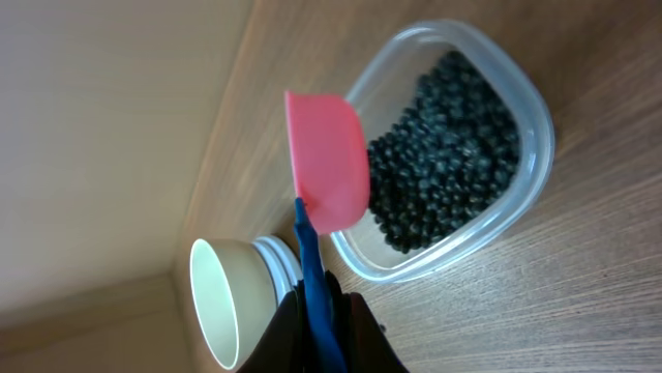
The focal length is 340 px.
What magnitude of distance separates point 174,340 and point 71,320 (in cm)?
28.1

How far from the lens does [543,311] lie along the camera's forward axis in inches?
8.39

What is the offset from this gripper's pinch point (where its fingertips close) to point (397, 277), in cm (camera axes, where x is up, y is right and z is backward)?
(-2.2, 4.4, -11.4)

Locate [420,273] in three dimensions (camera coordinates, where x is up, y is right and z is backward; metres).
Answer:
(-0.052, 0.056, -0.201)

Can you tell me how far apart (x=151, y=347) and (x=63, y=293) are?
0.284 metres

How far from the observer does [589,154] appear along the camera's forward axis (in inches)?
7.26

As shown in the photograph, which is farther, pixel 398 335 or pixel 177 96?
pixel 177 96

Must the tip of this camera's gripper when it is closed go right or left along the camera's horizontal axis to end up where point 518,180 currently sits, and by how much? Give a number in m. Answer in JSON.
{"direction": "right", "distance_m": 0.083}

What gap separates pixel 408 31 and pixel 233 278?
1.022 ft

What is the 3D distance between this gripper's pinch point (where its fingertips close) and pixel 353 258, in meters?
0.149

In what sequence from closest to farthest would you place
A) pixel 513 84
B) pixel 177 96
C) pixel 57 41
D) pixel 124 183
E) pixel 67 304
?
1. pixel 513 84
2. pixel 57 41
3. pixel 177 96
4. pixel 124 183
5. pixel 67 304

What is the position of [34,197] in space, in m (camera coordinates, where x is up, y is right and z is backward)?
(-0.021, -0.519, -0.587)

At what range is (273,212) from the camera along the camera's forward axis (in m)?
0.482

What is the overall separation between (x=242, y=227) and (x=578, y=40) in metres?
0.510

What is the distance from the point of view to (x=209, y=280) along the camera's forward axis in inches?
19.81

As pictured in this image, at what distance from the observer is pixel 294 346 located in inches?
2.54

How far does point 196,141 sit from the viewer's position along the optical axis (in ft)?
2.137

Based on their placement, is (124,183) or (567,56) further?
(124,183)

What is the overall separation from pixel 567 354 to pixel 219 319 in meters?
0.431

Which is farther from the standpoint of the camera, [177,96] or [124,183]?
[124,183]

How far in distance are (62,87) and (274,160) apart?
0.299 m

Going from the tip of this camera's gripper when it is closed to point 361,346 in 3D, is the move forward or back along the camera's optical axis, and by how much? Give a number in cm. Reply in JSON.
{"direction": "back", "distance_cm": 3.1}

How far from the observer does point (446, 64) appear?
198 mm

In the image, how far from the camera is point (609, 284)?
18.4cm

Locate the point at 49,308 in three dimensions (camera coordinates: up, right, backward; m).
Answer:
(-0.342, -0.779, -0.928)

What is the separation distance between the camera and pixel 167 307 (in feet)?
3.489

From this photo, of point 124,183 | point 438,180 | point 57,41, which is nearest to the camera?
point 438,180
